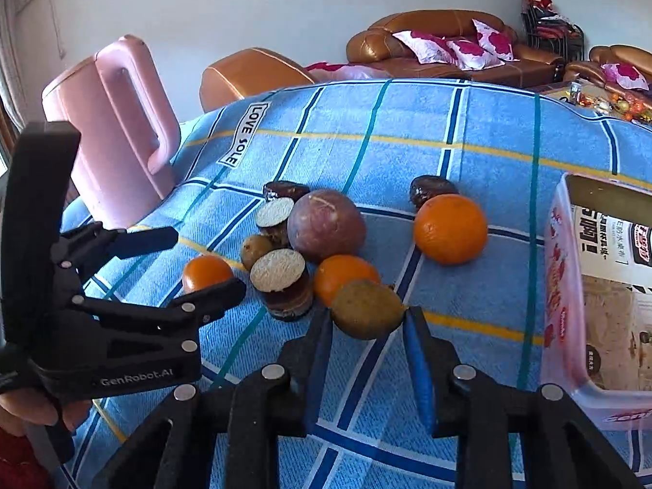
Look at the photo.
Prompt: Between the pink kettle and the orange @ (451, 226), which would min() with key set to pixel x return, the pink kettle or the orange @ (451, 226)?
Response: The pink kettle

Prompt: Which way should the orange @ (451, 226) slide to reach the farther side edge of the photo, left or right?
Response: Left

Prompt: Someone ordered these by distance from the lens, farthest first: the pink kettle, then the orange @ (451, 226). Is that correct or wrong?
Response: Correct

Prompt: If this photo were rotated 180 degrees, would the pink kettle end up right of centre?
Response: Yes

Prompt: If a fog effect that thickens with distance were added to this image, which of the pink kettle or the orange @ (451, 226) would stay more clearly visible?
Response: The orange

